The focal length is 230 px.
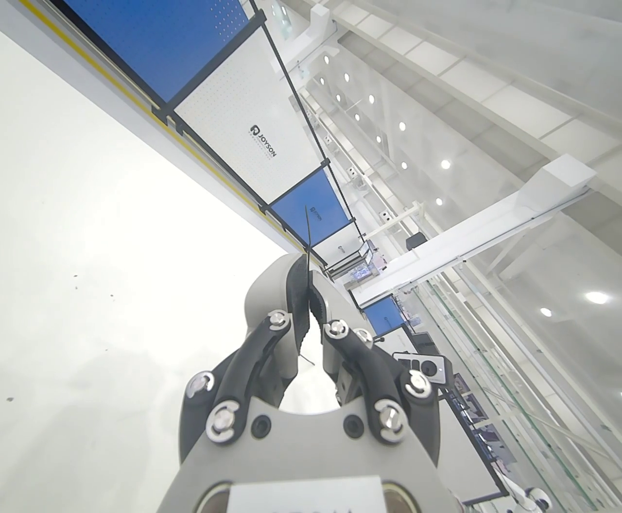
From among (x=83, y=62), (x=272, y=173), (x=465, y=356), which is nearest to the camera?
(x=83, y=62)

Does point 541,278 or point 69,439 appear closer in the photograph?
point 69,439

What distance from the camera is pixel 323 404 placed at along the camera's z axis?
0.427 meters

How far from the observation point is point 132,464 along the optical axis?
0.145 meters

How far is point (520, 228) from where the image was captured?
8.755ft

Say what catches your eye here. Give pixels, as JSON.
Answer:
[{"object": "thin black strip", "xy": [309, 248]}]

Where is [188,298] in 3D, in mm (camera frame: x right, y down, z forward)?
(-148, 34, 273)

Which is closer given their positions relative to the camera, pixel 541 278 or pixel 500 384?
pixel 541 278

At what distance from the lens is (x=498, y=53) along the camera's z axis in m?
2.581

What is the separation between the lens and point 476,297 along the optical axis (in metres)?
4.451

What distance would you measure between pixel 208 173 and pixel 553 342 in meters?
5.694

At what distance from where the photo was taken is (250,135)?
1898 millimetres

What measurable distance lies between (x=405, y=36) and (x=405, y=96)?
853 mm

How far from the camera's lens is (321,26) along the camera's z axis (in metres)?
4.289

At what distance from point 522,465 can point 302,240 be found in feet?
18.261

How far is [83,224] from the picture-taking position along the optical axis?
8.01 inches

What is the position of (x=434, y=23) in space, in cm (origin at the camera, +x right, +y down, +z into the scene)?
(188.6, -369.1, 310.5)

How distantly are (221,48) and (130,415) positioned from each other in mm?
2153
